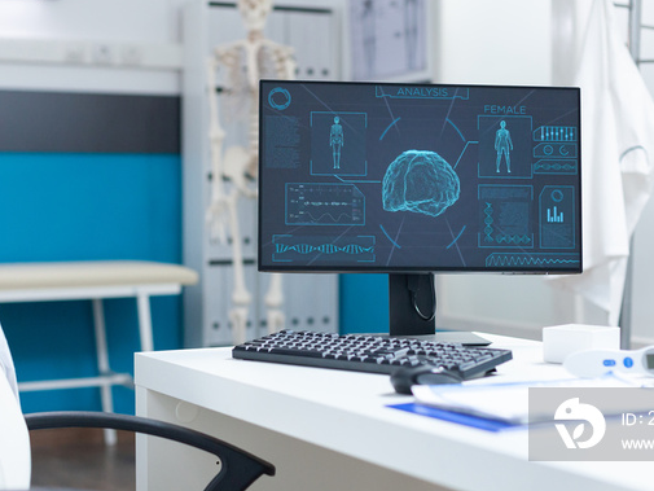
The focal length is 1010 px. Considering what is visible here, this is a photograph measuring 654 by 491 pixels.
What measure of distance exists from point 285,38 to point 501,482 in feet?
12.0

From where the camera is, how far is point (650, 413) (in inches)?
42.4

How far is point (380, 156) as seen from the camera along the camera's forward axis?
66.7 inches

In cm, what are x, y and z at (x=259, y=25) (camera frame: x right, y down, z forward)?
(-26, -85, 390)

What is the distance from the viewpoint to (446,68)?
12.6 feet

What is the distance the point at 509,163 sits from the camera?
1.71m

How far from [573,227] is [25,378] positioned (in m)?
3.09

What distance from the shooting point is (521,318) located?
3.54 metres

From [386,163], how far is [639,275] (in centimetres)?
161

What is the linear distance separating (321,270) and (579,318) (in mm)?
1661

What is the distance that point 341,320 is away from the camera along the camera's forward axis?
4.55 m

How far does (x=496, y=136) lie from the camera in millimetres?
1705

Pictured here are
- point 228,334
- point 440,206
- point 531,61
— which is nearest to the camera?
point 440,206

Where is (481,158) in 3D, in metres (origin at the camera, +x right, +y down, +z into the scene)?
(0.26, -0.15, 1.70)

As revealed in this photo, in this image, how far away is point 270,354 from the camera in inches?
58.8

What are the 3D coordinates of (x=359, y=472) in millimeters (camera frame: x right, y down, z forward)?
(55, 385, 1713)

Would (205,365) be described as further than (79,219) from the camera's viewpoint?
No

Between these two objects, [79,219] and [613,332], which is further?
[79,219]

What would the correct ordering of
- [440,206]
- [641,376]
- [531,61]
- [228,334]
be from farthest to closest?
[228,334] → [531,61] → [440,206] → [641,376]

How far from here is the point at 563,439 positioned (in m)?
0.98

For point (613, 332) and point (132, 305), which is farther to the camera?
point (132, 305)

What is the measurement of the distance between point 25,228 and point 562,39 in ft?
7.61

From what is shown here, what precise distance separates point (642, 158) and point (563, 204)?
1047mm
